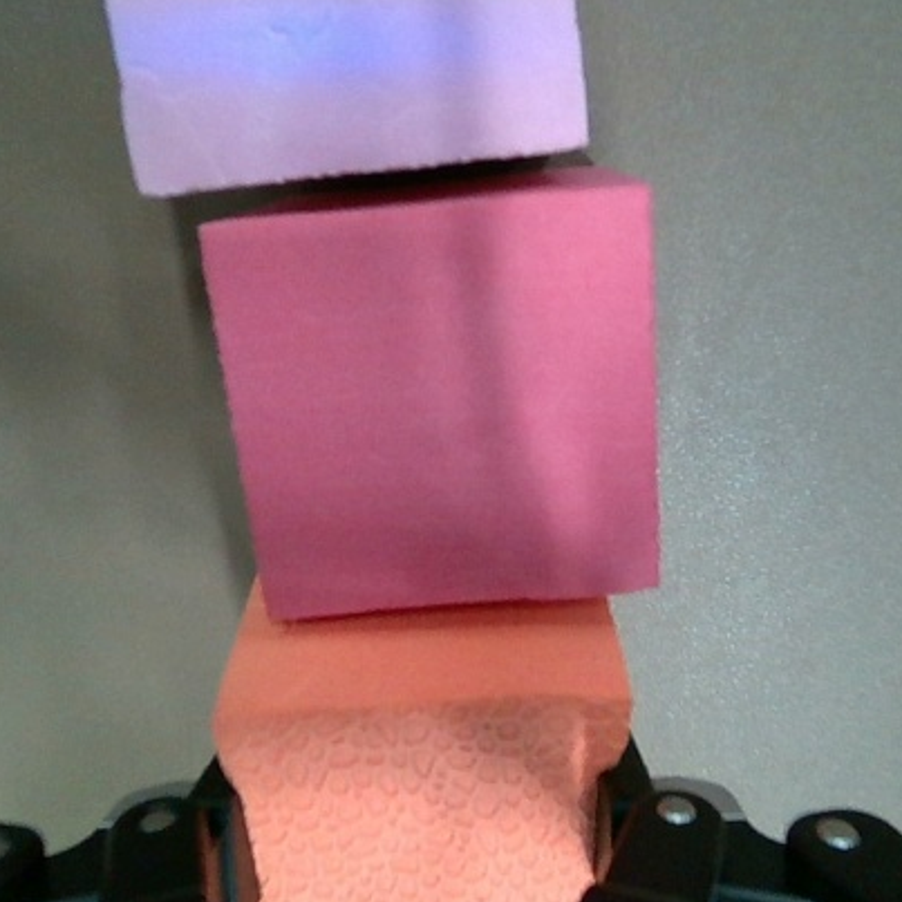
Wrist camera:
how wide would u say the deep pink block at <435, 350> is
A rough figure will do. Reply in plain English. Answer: I'd say 6 cm.
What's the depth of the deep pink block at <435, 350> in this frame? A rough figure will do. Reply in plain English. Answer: Looks like 12 cm.
